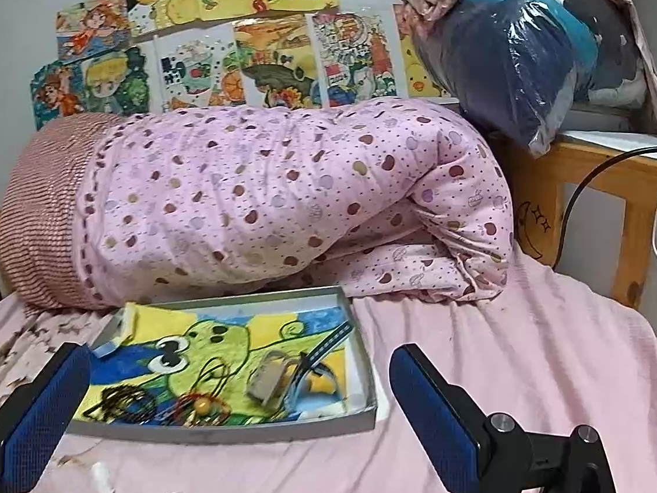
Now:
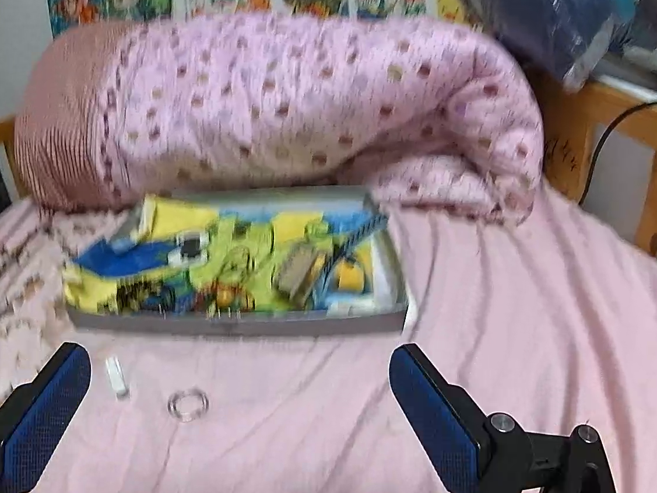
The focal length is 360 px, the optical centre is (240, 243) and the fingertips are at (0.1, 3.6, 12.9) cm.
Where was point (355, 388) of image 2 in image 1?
[327, 487]
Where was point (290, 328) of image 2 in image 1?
[265, 433]
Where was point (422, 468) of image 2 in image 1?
out of view
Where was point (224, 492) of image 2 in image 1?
out of view
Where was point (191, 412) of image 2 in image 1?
out of view
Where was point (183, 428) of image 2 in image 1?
out of view
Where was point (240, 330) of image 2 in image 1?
[217, 437]
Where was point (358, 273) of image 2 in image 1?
[329, 378]
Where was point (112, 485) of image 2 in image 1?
out of view
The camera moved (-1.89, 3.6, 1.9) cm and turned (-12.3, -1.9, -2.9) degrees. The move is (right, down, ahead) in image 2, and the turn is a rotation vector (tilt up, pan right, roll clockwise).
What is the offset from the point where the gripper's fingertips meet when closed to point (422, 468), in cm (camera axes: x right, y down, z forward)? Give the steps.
Match in image 1: out of view, so can't triangulate
Depth ≈ 17.6 cm
Right of the camera ≈ 11.8 cm
Down from the camera ≈ 14.5 cm
Offset = (right, down, depth) − fingertips = (11.8, 14.5, 17.6) − (0.1, 3.6, 12.9) = (11.7, 10.9, 4.7) cm
Between the fingers? no
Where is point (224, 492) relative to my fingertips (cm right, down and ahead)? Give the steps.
Match in image 1: out of view, so can't triangulate
Depth ≈ 19.6 cm
Right of the camera ≈ -1.0 cm
Down from the camera ≈ 16.4 cm
Offset = (right, down, depth) − fingertips = (-1.0, 16.4, 19.6) − (0.1, 3.6, 12.9) = (-1.1, 12.8, 6.7) cm
Between the fingers? no
